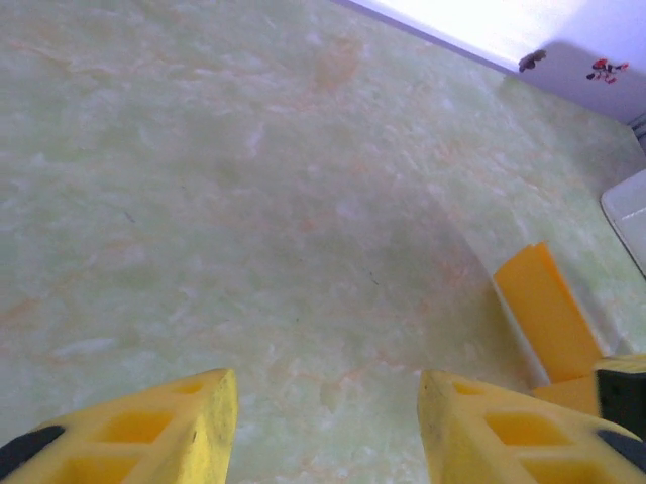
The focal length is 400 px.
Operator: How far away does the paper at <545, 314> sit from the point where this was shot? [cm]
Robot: I'd say 33.3 centimetres.
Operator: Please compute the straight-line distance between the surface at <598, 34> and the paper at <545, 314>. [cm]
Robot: Somewhere around 49.6 centimetres.
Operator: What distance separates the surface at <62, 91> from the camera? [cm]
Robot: The camera is 28.8 centimetres from the surface at <62, 91>.
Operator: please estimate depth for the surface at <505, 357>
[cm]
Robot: The camera is 35.6 centimetres from the surface at <505, 357>.
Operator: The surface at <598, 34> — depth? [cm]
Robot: About 58.2 centimetres from the camera.
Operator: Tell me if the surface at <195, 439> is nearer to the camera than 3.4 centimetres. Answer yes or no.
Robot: No.
